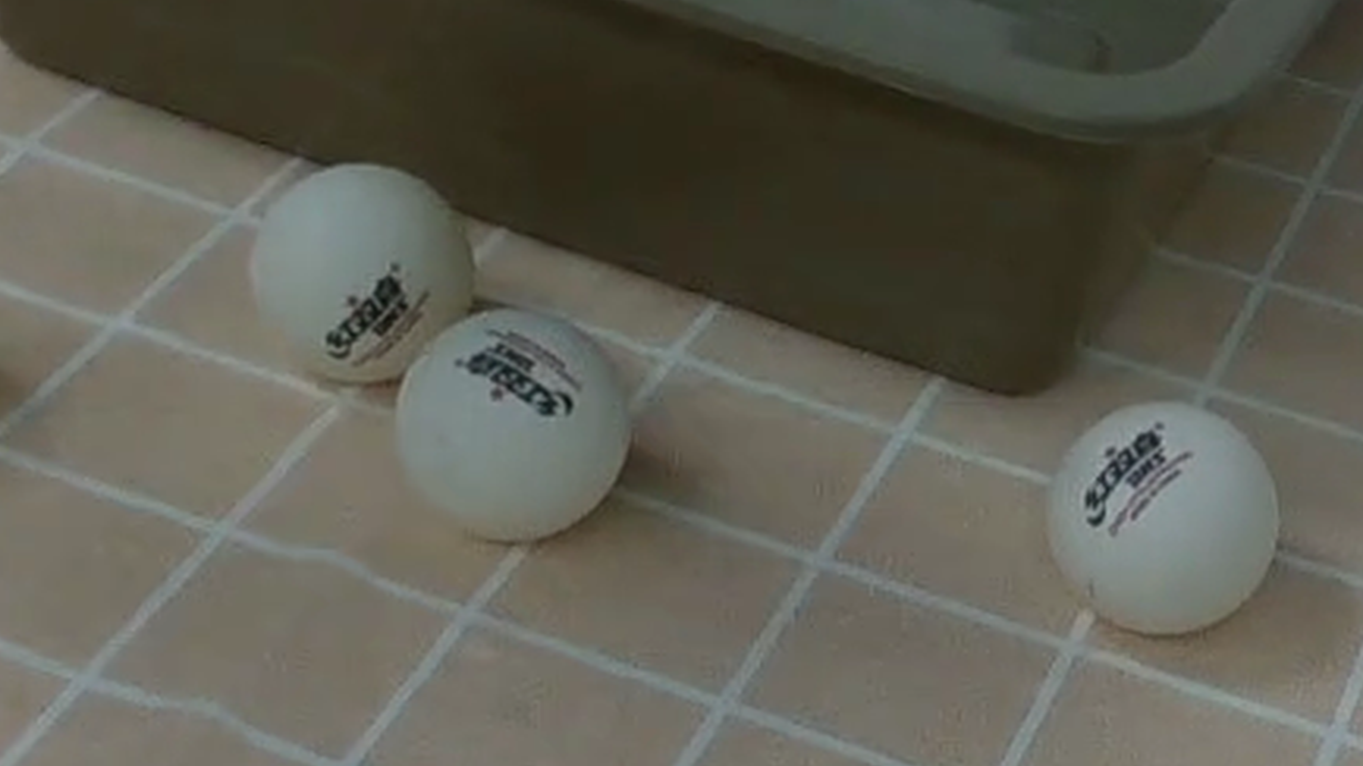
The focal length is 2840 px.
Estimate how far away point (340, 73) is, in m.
0.552
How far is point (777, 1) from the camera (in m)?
0.483
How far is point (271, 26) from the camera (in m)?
0.548
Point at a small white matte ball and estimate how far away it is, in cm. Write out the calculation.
Location: (513, 419)
Edge pixels: (430, 342), (594, 506)
Apparent size = √((594 − 430)² + (506 − 342)²) = 232 px
Physical size ≈ 3.9 cm
Distance from the camera = focal length × physical size ÷ apparent size = 2840 × 3.9 ÷ 232 = 47.7 cm
